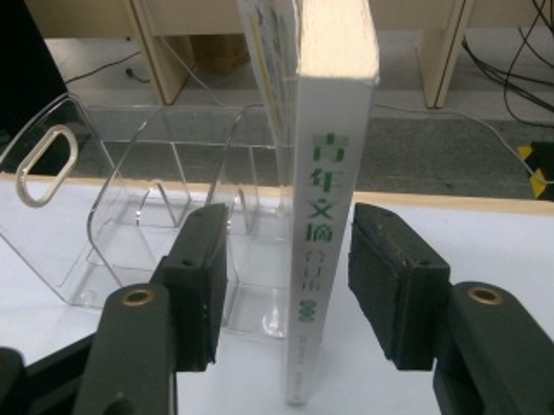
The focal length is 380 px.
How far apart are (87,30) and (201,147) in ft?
4.940

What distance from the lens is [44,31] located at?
156.1 cm

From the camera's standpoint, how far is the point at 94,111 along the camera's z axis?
1.131 ft

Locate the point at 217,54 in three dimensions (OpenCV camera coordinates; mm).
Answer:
(-302, -769, 1873)

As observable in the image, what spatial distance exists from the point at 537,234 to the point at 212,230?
378 mm

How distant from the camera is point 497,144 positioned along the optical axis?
4.683ft

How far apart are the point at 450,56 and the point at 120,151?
1.419 metres

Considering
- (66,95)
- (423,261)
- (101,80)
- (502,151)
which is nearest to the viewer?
(423,261)

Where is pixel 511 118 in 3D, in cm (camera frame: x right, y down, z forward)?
(91.6, -35.0, 151.9)

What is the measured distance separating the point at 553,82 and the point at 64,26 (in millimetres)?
2083

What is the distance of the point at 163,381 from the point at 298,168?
6.4 cm

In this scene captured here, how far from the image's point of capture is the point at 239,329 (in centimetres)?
31.4

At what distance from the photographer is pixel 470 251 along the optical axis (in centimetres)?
35.4

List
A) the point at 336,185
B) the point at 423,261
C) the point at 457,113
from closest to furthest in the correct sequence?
the point at 423,261, the point at 336,185, the point at 457,113

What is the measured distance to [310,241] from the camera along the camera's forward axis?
0.124 meters

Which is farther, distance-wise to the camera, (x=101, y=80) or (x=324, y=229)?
(x=101, y=80)

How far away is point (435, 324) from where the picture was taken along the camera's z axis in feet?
0.240

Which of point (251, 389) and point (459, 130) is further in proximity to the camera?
point (459, 130)

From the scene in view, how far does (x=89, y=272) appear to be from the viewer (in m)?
0.364

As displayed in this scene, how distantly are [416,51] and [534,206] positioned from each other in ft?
5.841

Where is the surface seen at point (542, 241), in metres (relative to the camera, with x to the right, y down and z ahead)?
(0.243, 0.031, 0.357)

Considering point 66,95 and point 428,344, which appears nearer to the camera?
point 428,344

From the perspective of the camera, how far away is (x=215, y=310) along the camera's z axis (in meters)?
0.079
